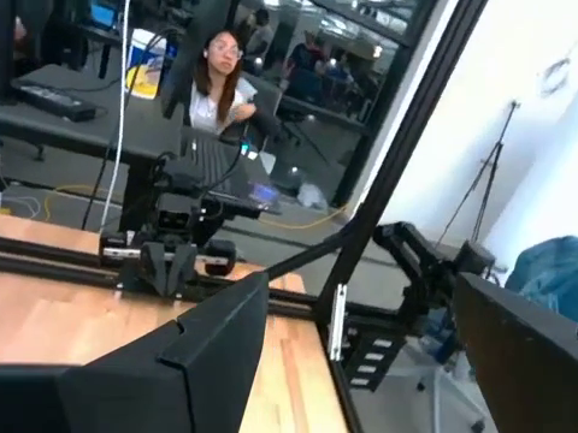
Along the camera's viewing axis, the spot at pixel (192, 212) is 61cm out.
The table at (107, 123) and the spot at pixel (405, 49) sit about 359cm from each other.
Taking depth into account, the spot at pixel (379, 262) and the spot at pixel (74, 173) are 258cm apart.
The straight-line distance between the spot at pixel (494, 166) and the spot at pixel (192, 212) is 344cm.
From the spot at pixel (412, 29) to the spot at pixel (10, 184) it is 370cm.
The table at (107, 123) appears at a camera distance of 114cm.
